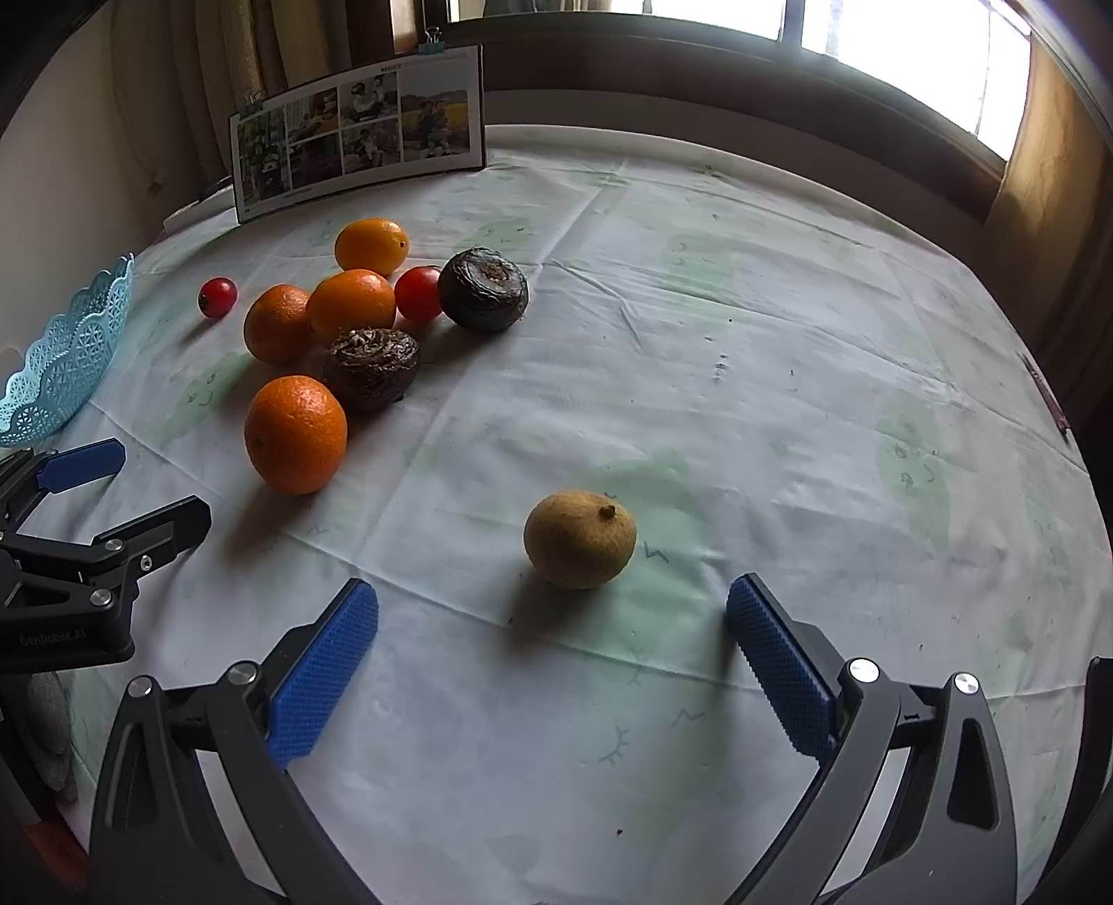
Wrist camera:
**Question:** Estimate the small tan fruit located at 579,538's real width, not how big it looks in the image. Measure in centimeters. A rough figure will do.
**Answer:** 3 centimeters, roughly.

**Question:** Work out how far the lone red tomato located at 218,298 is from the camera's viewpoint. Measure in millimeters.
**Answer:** I'd estimate 199 millimeters.

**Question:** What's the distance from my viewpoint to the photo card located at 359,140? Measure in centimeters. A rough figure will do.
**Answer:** That's 31 centimeters.

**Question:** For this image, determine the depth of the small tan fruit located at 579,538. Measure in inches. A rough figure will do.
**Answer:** Estimated at 4 inches.

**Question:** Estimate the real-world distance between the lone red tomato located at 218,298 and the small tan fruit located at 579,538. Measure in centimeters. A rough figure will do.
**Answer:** The distance is about 27 centimeters.

